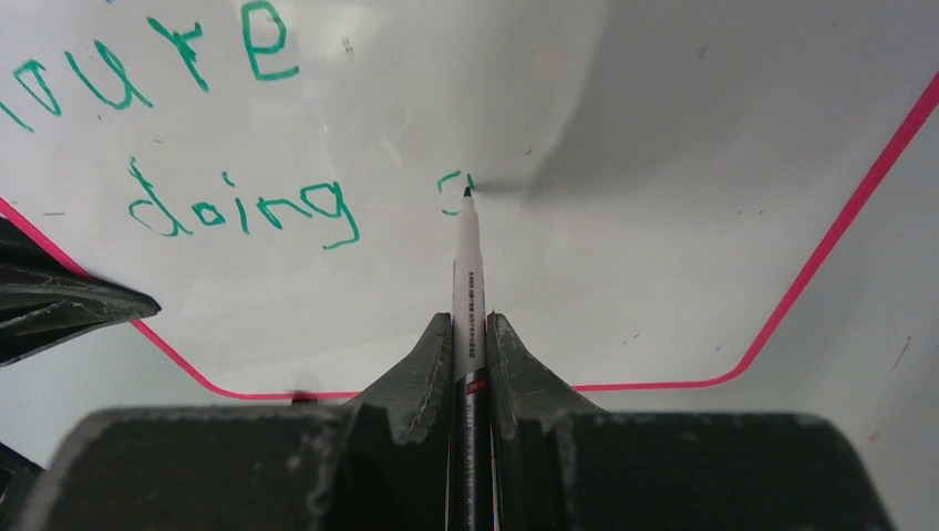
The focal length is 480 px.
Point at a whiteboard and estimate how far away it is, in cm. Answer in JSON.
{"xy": [236, 137], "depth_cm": 17.0}
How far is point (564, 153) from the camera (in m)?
0.173
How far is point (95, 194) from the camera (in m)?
0.191
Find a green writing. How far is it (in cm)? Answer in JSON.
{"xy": [256, 50], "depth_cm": 14.6}
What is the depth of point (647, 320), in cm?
25.2
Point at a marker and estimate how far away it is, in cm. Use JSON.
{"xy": [471, 465], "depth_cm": 9.6}
